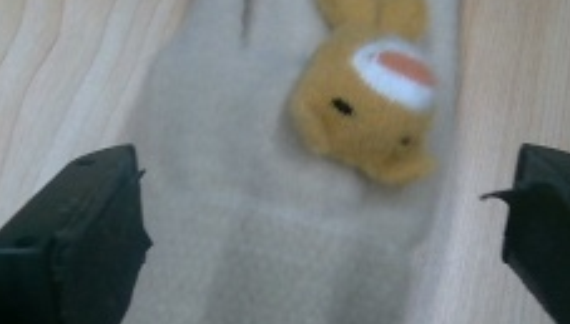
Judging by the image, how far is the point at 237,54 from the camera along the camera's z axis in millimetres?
168

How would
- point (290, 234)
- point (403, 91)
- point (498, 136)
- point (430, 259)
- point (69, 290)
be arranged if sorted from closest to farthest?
point (69, 290)
point (403, 91)
point (290, 234)
point (430, 259)
point (498, 136)

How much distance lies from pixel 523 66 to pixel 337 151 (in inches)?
4.39

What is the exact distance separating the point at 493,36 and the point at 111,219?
17.8 cm

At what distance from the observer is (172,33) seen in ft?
0.670

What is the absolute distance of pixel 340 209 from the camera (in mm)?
159

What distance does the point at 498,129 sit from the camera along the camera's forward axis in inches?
7.81

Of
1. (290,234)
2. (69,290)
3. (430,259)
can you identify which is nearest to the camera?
(69,290)

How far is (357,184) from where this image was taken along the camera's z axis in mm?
159

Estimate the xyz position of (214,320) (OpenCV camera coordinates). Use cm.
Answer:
(-1.9, 4.3, 14.7)

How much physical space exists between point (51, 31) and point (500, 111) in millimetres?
167

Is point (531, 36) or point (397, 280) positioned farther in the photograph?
point (531, 36)

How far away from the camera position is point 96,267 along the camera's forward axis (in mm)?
81

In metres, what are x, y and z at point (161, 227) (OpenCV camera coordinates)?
(-0.035, 0.019, 0.157)

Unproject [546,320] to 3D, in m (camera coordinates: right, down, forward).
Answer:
(0.084, 0.051, 0.172)

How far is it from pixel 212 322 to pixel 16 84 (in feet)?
0.364

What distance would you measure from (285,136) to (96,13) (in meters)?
0.097

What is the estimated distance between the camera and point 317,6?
0.172 metres

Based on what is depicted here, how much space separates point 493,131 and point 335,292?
90mm

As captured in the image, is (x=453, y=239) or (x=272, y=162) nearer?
(x=272, y=162)

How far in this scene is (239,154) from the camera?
0.520 ft

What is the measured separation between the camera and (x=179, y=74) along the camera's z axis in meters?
0.171
